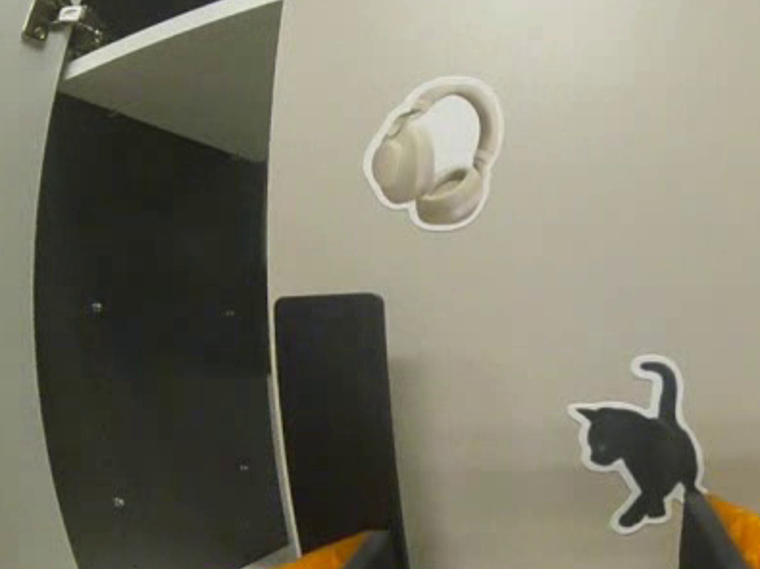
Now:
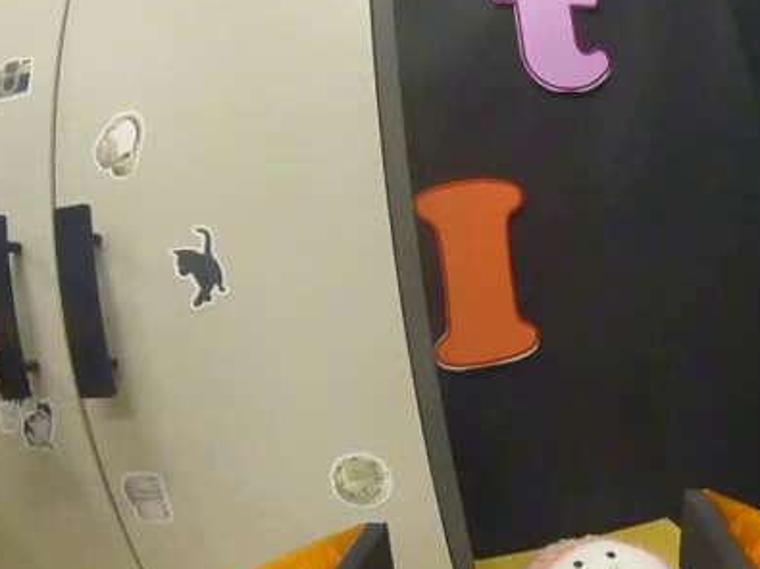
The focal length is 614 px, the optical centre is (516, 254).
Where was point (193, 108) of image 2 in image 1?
[620, 92]
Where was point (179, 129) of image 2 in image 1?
[592, 134]
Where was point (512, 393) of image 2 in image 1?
out of view
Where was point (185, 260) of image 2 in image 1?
[604, 421]
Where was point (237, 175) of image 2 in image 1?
[733, 242]
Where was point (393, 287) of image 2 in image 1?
out of view
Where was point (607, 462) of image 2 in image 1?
out of view
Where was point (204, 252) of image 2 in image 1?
[652, 407]
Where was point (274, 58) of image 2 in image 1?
out of view
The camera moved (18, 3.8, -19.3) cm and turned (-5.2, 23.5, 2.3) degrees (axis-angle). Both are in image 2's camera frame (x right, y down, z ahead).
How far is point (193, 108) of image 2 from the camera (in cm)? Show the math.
In image 1: (620, 92)
Lens distortion: too large to triangulate
Depth ≈ 38.0 cm
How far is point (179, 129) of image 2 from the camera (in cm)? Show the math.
In image 1: (592, 134)
Lens distortion: too large to triangulate
Depth ≈ 37.8 cm
